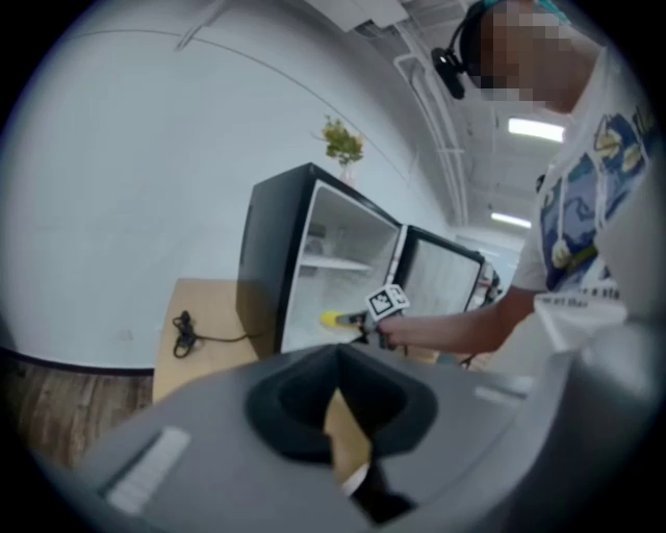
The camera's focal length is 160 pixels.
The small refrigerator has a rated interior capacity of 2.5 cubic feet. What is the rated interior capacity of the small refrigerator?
The rated interior capacity of the small refrigerator is 2.5 cubic feet.
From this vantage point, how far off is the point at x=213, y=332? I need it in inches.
16.0 in
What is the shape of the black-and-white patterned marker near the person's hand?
Square
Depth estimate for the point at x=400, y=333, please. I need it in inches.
13.3 in
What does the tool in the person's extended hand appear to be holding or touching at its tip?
A yellow object
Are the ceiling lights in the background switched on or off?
The visible ceiling lights are switched on.
